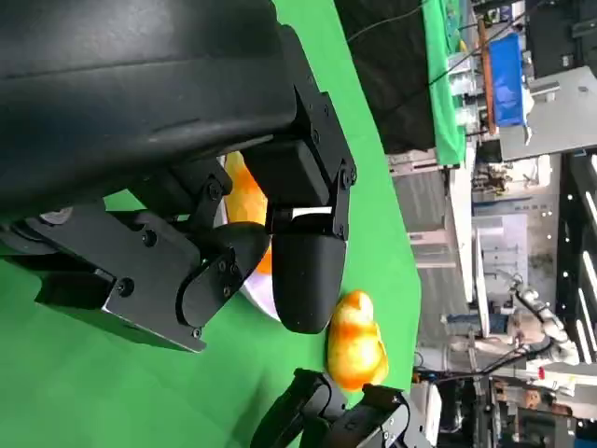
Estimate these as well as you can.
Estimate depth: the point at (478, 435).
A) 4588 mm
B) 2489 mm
B)
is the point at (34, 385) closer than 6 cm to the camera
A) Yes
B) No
B)
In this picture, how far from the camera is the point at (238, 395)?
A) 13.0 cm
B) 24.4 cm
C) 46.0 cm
B)
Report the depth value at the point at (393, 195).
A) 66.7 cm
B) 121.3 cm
A)
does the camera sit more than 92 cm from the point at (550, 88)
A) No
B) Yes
B)
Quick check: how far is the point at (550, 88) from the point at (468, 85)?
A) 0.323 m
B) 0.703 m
B)
